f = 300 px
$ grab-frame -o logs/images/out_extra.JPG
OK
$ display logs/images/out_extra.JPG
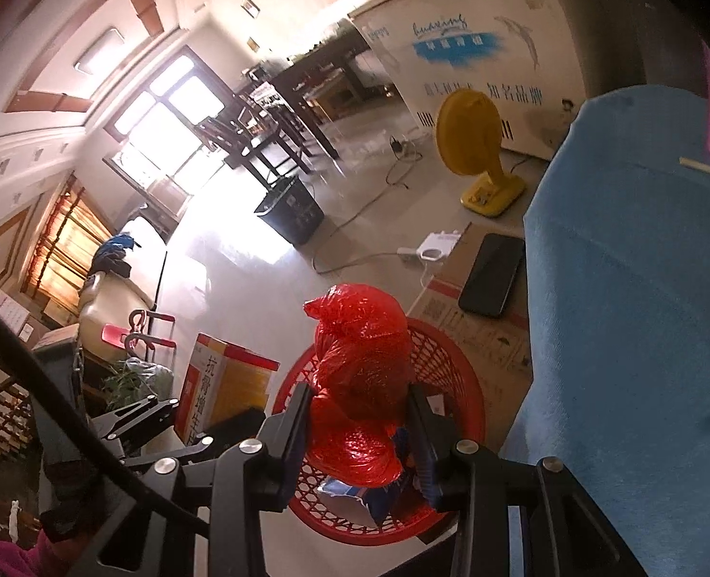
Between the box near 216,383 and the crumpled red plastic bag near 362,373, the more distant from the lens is the box.
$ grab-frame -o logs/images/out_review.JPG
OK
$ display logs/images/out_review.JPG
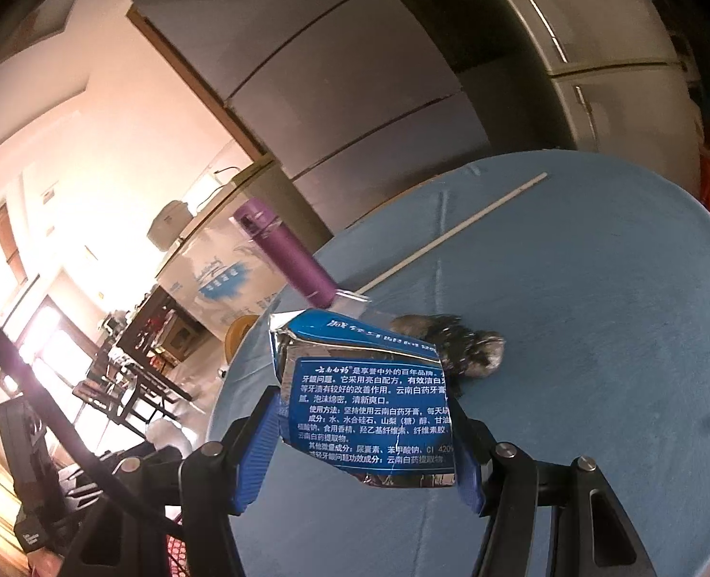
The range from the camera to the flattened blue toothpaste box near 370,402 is ten centimetres.
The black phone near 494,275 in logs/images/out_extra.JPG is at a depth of thirty-nine centimetres.
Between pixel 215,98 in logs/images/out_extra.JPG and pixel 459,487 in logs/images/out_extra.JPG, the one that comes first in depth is pixel 459,487 in logs/images/out_extra.JPG.
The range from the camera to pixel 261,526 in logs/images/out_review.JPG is twenty-four centimetres.
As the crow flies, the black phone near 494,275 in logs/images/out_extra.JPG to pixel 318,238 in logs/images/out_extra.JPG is one hundred twenty centimetres.
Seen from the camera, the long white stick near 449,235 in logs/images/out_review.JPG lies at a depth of forty-four centimetres.
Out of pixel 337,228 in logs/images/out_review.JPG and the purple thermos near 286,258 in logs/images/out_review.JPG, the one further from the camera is pixel 337,228 in logs/images/out_review.JPG.
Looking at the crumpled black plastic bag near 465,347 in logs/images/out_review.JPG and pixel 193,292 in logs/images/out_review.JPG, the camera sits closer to the crumpled black plastic bag near 465,347 in logs/images/out_review.JPG.
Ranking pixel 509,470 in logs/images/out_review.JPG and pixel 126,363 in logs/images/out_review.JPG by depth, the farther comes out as pixel 126,363 in logs/images/out_review.JPG.
